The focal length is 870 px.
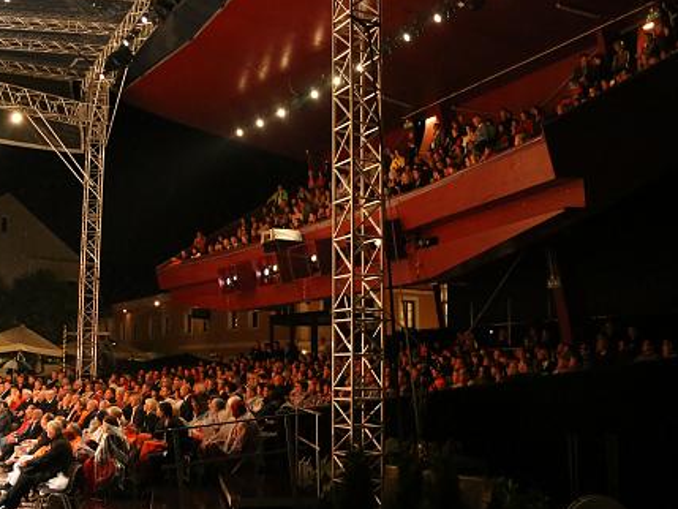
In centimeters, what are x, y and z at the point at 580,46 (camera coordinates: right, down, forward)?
(496, -427, 1829)

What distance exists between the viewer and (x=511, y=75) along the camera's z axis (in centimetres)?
1987

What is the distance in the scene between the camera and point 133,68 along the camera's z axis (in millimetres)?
24903

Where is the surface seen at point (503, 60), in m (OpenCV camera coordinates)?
(3.61, -4.27, 19.52)

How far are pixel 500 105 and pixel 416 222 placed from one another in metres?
4.94

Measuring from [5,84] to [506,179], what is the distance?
14493mm

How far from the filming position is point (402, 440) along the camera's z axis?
32.3 feet

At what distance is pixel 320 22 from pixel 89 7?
5.50 metres

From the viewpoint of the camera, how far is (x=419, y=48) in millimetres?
19203

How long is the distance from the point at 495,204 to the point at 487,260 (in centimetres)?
112

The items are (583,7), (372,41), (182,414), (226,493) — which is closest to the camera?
(226,493)

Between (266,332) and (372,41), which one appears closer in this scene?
(372,41)

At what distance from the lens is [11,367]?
1341 inches

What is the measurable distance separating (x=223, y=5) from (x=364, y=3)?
9883 mm

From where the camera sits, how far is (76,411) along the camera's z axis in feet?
51.2

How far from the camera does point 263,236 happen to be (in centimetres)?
1997

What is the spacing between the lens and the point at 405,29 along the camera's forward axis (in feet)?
60.1

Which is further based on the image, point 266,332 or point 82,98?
point 266,332

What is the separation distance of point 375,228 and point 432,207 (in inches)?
254

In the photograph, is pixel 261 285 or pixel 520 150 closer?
pixel 520 150

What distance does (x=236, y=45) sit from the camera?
21.8 meters

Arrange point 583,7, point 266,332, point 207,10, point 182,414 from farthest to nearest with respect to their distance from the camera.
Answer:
point 266,332 > point 207,10 > point 583,7 > point 182,414

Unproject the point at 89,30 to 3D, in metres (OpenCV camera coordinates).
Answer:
(-6.16, -5.52, 21.29)
